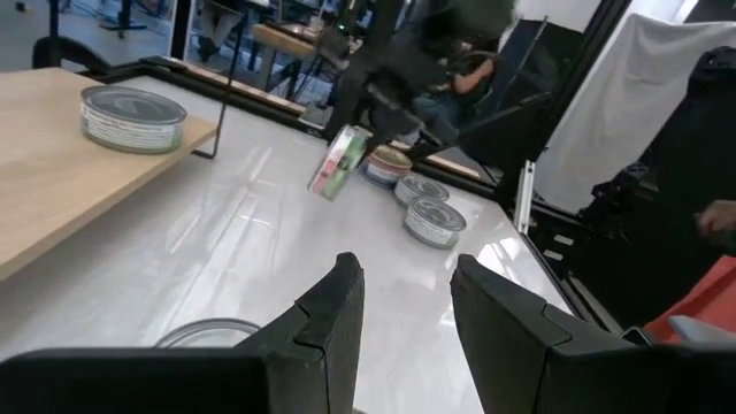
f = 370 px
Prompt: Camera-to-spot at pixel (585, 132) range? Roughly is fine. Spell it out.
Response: three hundred twenty-one centimetres

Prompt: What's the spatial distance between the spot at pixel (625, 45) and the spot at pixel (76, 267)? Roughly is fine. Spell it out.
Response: three hundred ninety-three centimetres

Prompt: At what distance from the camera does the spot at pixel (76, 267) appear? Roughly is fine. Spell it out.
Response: twenty-nine centimetres

